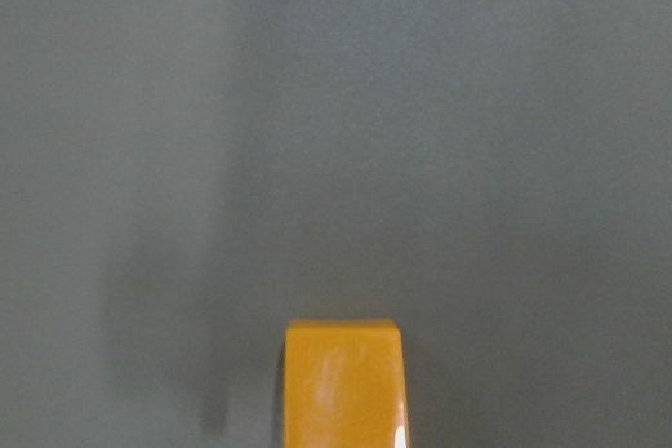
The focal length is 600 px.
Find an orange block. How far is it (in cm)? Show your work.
Position in the image: (343, 394)
Opposite edges: (283, 395), (406, 395)
Apparent size = 406 - 283 = 123 px
Real size ≈ 3.2 cm
Distance = focal length · real size / apparent size = 600 · 3.2 / 123 = 15.6 cm
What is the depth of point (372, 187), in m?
0.19
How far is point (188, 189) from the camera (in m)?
0.19
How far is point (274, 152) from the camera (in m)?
0.19
